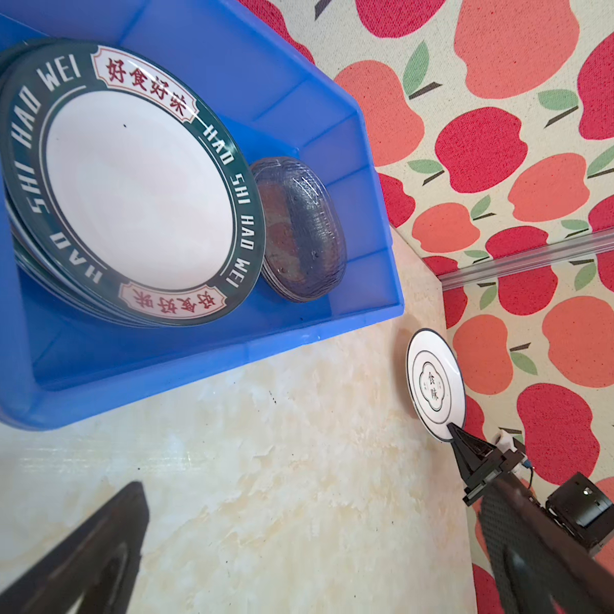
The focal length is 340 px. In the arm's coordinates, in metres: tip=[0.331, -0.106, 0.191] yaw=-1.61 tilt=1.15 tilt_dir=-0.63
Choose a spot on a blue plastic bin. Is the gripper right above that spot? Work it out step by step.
Blue plastic bin: pixel (246, 71)
Where the gripper would land: (65, 478)
Offset right in the image: about 0.046 m
Offset up in the image: about 0.309 m
Image right, in the arm's axes = (cos(yaw), sin(yaw)) = (cos(-1.61), sin(-1.61)) = (-0.039, -0.999)
Image up, in the arm's axes = (-sin(yaw), cos(yaw)) = (0.999, -0.039)
Move = offset right * image right + offset up * image up = 0.046 * (-0.039, -0.999) + 0.309 * (0.999, -0.039) = (0.307, -0.058) m
Goal = tip + move = (0.331, -0.106) + (0.307, -0.058) = (0.638, -0.164) m
Distance to move = sqrt(0.307^2 + (-0.058)^2) = 0.312 m
Lined up (within 0.02 m)? 0.312 >= 0.02, so no
